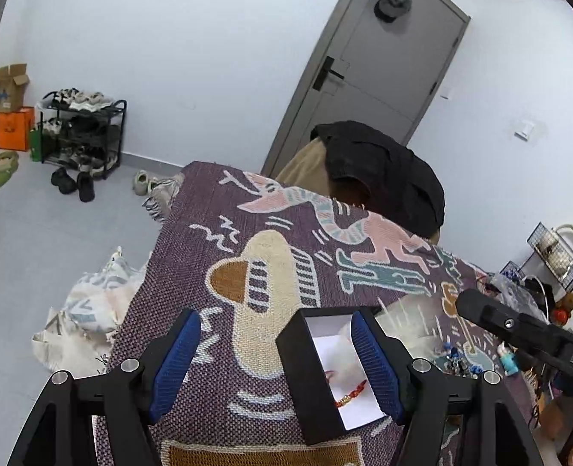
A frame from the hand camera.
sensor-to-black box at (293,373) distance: 21 centimeters
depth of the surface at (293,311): 29 centimeters
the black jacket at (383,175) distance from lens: 71 centimeters
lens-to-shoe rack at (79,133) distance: 118 centimeters
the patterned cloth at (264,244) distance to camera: 36 centimeters
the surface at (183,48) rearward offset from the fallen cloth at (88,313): 88 centimeters
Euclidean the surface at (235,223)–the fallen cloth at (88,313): 28 centimeters
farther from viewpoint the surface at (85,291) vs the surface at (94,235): the surface at (94,235)
